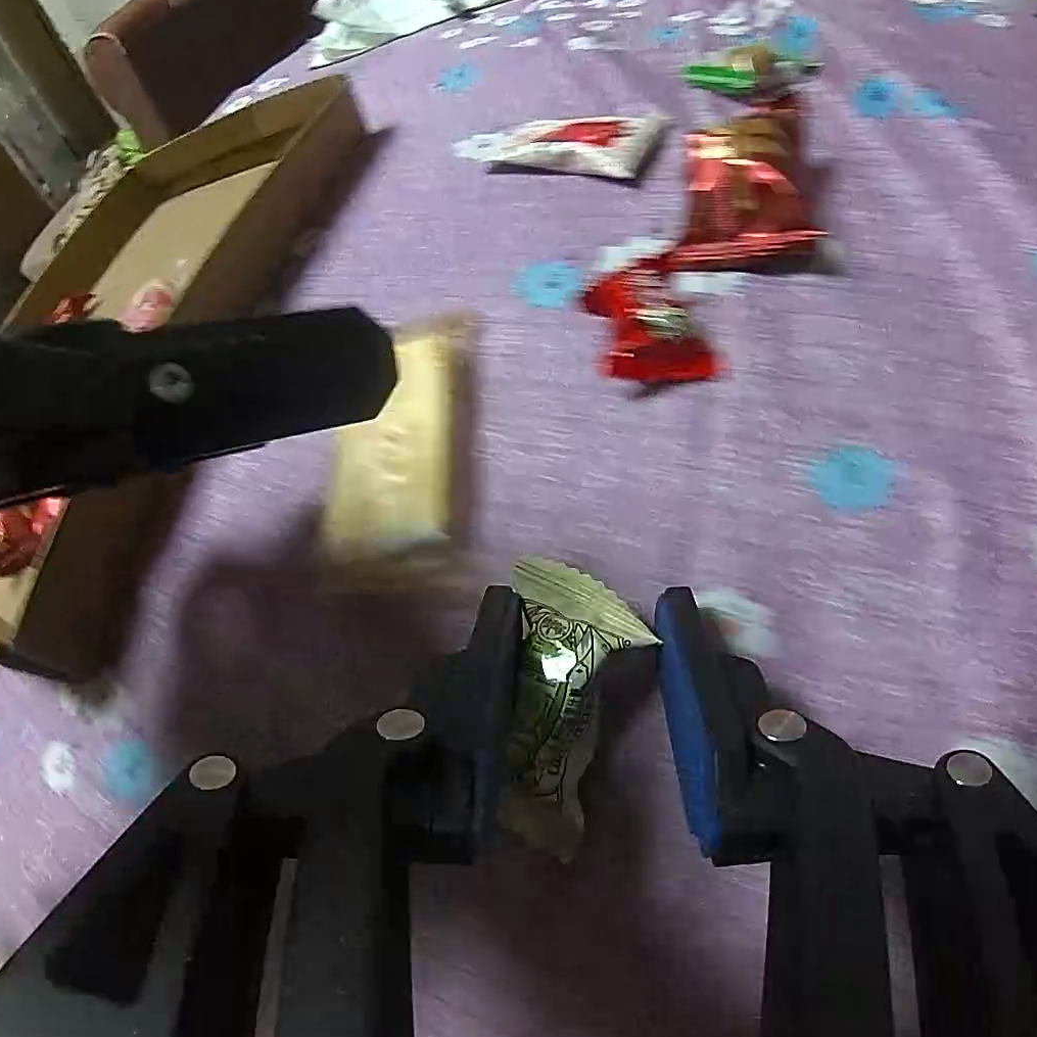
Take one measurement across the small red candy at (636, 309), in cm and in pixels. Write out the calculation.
Real span: about 3.1 cm
Edges: (620, 270), (666, 382)
Span in the image = sqrt((666 - 620)^2 + (382 - 270)^2) = 121 px
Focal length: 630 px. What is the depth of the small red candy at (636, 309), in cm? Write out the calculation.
Distance from the camera = focal length * real span / span in the image = 630 * 3.1 / 121 = 16.1 cm
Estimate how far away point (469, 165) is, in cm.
24.3
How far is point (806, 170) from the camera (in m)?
0.194
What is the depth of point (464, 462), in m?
0.160
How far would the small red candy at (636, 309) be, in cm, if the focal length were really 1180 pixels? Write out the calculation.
Distance from the camera = focal length * real span / span in the image = 1180 * 3.1 / 121 = 30.2 cm
